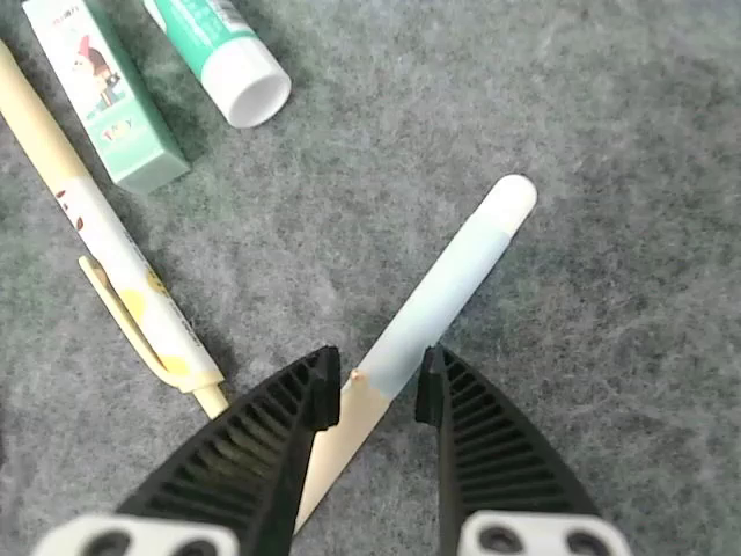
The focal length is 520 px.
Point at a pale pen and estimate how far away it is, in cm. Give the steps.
Pixel: (434, 295)
Edges: (381, 334), (419, 362)
Apparent size = √((419 - 381)² + (362 - 334)²) = 47 px
Physical size ≈ 1.2 cm
Distance from the camera = focal length · physical size / apparent size = 520 · 1.2 / 47 = 13.3 cm
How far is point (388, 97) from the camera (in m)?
0.15
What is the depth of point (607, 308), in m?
0.14
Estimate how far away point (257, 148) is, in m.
0.15
